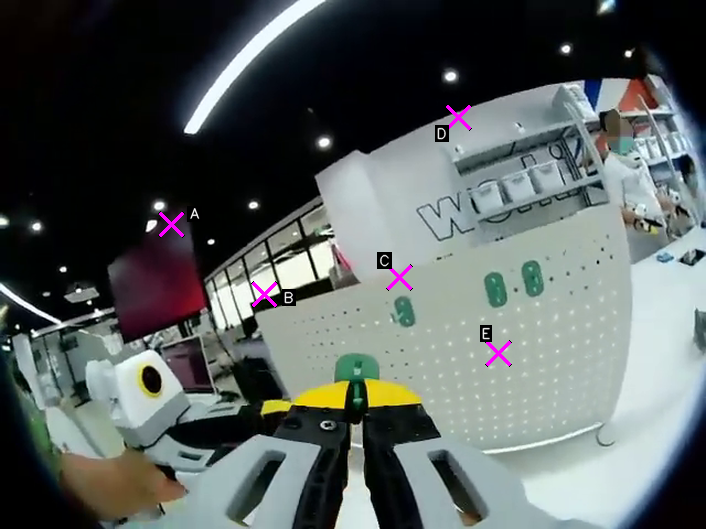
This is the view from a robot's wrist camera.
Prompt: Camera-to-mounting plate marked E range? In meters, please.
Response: 0.3 metres

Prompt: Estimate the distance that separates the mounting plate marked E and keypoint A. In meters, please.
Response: 0.9 metres

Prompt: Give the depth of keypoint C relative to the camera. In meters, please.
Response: 0.3 metres

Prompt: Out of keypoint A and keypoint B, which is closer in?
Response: keypoint A

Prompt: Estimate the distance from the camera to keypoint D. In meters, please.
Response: 2.1 metres

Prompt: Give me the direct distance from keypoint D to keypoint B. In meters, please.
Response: 5.0 metres

